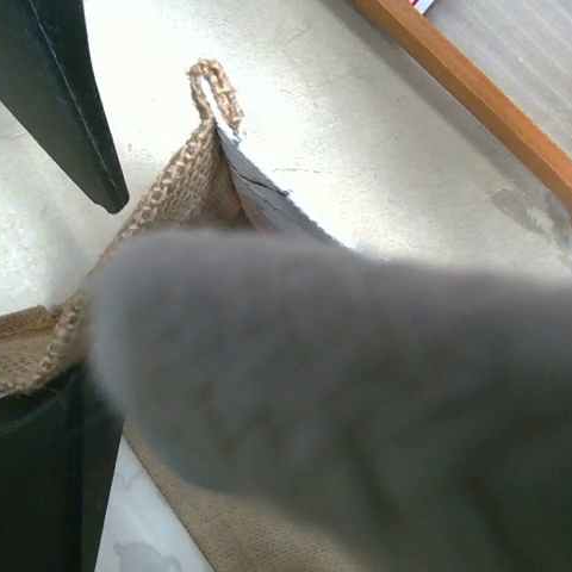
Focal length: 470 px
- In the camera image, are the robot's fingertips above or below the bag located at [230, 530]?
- Above.
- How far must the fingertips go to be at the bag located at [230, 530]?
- 14.0 centimeters.
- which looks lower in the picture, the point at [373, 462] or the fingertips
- The point at [373, 462].
